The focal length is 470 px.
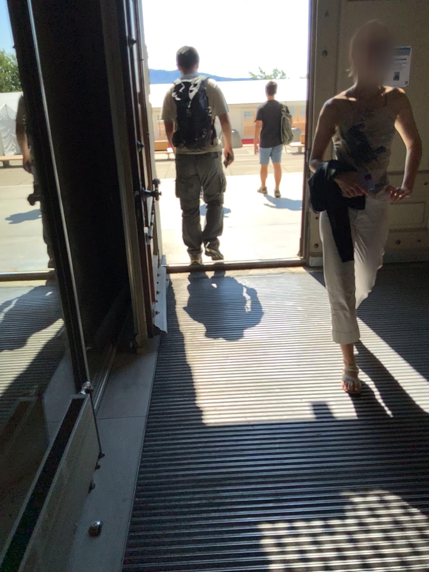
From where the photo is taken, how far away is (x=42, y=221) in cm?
199

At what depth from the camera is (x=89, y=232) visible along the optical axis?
347 cm

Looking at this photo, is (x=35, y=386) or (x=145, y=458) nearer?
(x=145, y=458)

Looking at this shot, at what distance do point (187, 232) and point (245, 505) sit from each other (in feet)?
9.22

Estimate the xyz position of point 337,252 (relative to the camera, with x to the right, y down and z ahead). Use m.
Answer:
(0.65, -0.14, 2.49)

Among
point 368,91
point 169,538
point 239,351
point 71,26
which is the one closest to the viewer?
point 169,538

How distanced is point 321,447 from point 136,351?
54.6 inches

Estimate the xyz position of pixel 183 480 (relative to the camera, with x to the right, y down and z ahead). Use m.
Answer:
(-0.12, 0.82, 1.92)

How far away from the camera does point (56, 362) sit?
2852 millimetres

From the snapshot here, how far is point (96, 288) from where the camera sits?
341cm

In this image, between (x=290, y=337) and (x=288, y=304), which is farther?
(x=288, y=304)

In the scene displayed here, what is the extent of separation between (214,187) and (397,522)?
9.85 feet

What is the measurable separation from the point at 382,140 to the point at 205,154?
6.15 ft

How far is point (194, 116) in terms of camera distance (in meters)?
3.66

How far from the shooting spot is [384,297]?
3.55 m

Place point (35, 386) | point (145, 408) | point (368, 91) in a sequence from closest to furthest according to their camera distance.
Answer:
1. point (368, 91)
2. point (145, 408)
3. point (35, 386)

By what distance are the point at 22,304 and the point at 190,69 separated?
2230 mm

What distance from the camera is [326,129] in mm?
2316

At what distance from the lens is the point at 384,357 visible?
273cm

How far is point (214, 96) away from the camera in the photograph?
382 centimetres

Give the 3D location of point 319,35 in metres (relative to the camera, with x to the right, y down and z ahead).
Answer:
(0.84, -1.93, 3.73)

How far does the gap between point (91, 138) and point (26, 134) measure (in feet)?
5.52

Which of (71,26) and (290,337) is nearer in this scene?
(290,337)
